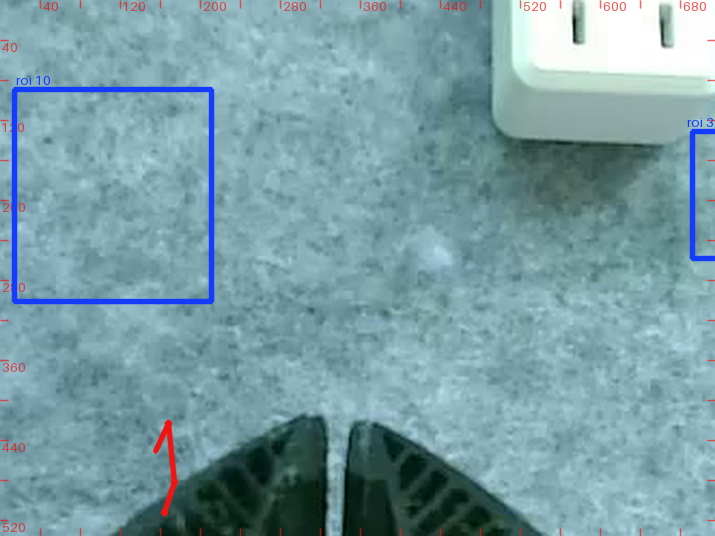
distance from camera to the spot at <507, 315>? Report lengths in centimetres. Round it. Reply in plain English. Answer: Roughly 16 cm.
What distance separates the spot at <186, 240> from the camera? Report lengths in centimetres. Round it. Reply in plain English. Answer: 16 cm.
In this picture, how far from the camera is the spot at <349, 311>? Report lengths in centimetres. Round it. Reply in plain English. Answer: 16 cm from the camera.
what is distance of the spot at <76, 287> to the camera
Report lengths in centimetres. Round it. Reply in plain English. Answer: The spot at <76, 287> sits about 16 cm away.
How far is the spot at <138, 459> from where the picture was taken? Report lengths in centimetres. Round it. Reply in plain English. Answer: 16 cm or so.
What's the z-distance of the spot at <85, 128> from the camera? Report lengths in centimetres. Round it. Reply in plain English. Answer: Looks like 17 cm.
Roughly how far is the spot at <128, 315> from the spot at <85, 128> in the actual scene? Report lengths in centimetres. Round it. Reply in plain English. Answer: Looks like 3 cm.
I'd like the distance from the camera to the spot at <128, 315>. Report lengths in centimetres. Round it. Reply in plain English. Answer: It's about 16 cm away.
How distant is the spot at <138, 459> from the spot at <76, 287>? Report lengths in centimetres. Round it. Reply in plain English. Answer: I get 3 cm.
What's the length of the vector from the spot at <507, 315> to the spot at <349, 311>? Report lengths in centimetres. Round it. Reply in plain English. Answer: They're about 3 cm apart.
